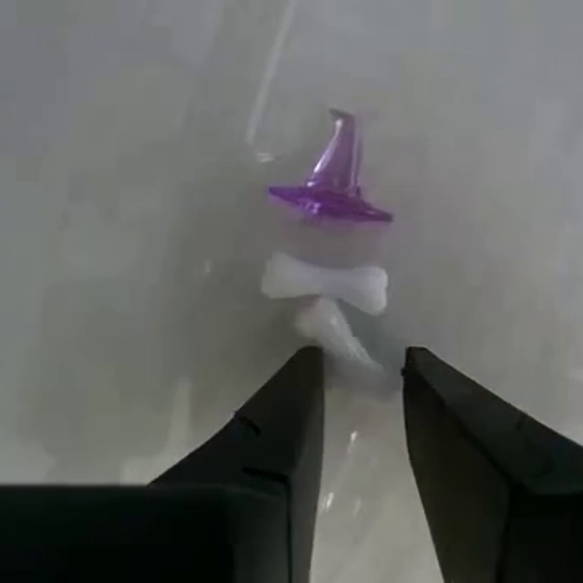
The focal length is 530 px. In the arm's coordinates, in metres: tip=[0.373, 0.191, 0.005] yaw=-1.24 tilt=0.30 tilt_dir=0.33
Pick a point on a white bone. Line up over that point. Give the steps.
White bone: at (339, 331)
Where the gripper would land: (374, 378)
Error right in the picture: about -0.007 m
Error up in the picture: about 0.010 m
Picture right, in the arm's axes = (cos(yaw), sin(yaw)) = (cos(-1.24), sin(-1.24)) = (0.325, -0.946)
Picture up, in the arm's axes = (-sin(yaw), cos(yaw)) = (0.946, 0.325)
Move = error right * picture right + error up * picture up = -0.007 * (0.325, -0.946) + 0.010 * (0.946, 0.325) = (0.007, 0.010) m
Goal = tip + move = (0.373, 0.191) + (0.007, 0.010) = (0.380, 0.201) m
Length of the move = sqrt(0.007^2 + 0.010^2) = 0.012 m
Already lined up (within 0.02 m)? 0.012 < 0.02, so yes
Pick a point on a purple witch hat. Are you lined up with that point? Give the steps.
Purple witch hat: at (334, 175)
Where the gripper would land: (374, 378)
Error right in the picture: about -0.009 m
Error up in the picture: about 0.042 m
Picture right, in the arm's axes = (cos(yaw), sin(yaw)) = (cos(-1.24), sin(-1.24)) = (0.325, -0.946)
Picture up, in the arm's axes = (-sin(yaw), cos(yaw)) = (0.946, 0.325)
Move = error right * picture right + error up * picture up = -0.009 * (0.325, -0.946) + 0.042 * (0.946, 0.325) = (0.037, 0.022) m
Goal = tip + move = (0.373, 0.191) + (0.037, 0.022) = (0.410, 0.213) m
Length of the move = sqrt(0.037^2 + 0.022^2) = 0.043 m
Lined up (within 0.02 m)? 0.043 >= 0.02, so no
